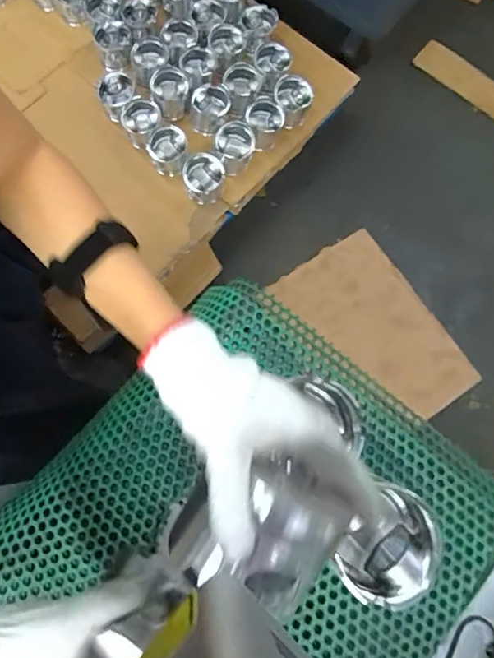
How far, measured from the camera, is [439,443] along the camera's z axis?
0.576 metres

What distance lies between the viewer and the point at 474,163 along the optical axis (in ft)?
5.272

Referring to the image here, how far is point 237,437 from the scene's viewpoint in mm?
304

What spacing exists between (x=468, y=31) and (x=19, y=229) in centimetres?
176.0

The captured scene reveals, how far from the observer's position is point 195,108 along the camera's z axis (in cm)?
106.0

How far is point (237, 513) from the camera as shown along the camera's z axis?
298 mm

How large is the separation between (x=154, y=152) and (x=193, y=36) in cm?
33.2

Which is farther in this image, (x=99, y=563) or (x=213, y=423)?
(x=99, y=563)

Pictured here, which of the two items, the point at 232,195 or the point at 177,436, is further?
the point at 232,195

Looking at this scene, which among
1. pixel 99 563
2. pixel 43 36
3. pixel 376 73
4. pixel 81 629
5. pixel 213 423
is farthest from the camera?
pixel 376 73

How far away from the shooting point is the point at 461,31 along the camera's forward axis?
1.534 m

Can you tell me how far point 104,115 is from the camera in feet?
3.656

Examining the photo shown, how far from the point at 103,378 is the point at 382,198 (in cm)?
112.3

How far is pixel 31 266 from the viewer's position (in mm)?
589

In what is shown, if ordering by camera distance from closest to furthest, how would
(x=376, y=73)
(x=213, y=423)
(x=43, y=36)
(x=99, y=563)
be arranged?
(x=213, y=423), (x=99, y=563), (x=43, y=36), (x=376, y=73)

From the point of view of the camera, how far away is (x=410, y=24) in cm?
148.2

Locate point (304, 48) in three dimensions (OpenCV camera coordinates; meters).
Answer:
(0.152, -0.731, 1.175)

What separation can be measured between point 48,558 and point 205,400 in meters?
0.313

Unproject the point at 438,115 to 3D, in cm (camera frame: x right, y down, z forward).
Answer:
(62.2, -70.6, 157.6)

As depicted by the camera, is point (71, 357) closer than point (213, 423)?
No

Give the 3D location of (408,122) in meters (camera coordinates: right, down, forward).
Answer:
(0.535, -0.699, 1.602)

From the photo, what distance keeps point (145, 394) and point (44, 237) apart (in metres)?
0.254

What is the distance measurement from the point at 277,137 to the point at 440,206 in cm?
77.1
